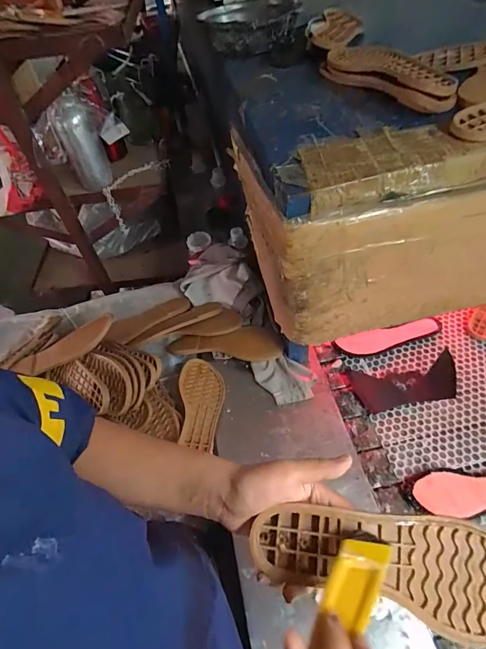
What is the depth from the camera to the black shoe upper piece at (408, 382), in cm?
74.1
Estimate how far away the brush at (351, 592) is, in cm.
26.9
